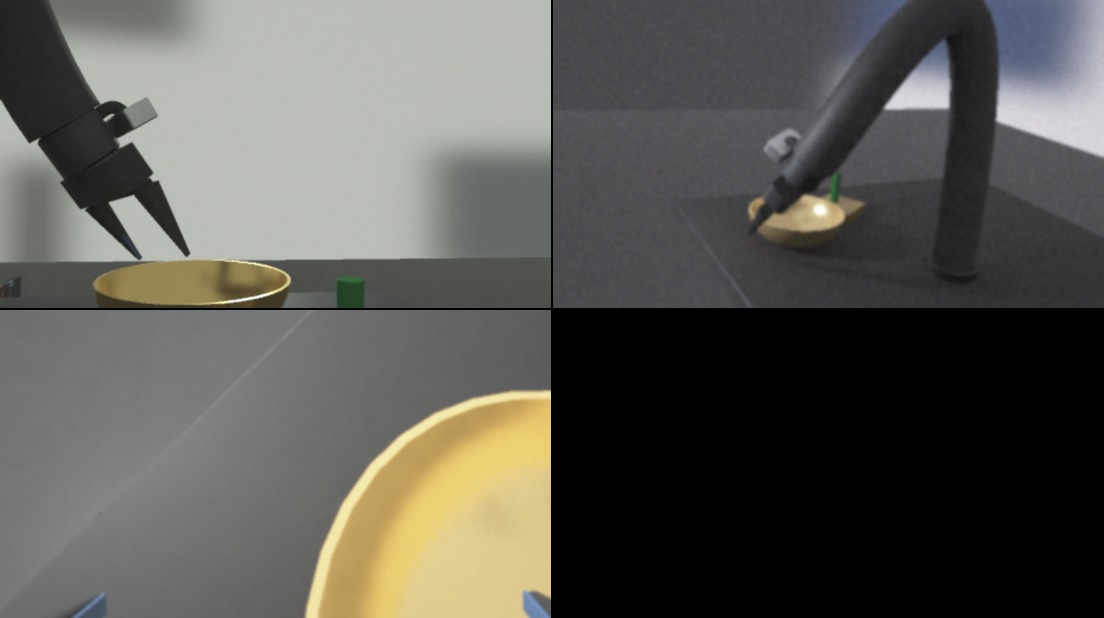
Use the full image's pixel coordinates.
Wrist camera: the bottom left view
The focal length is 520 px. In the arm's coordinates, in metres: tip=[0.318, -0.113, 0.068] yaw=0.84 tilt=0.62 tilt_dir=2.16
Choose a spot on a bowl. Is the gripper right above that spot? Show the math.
Bowl: pixel (548, 529)
Going straight down, the gripper lands at: (312, 604)
Offset right in the picture ~ 0.101 m
Offset up in the picture ~ 0.043 m
Picture right, in the arm's axes = (cos(yaw), sin(yaw)) = (cos(0.84), sin(0.84)) = (0.667, 0.745)
Picture up, in the arm's axes = (-sin(yaw), cos(yaw)) = (-0.745, 0.667)
Move = offset right * picture right + offset up * picture up = 0.101 * (0.667, 0.745) + 0.043 * (-0.745, 0.667) = (0.035, 0.104) m
Goal = tip + move = (0.318, -0.113) + (0.035, 0.104) = (0.353, -0.009) m
Length of the move = sqrt(0.035**2 + 0.104**2) = 0.110 m
Lined up (within 0.02 m)? 0.110 >= 0.02, so no
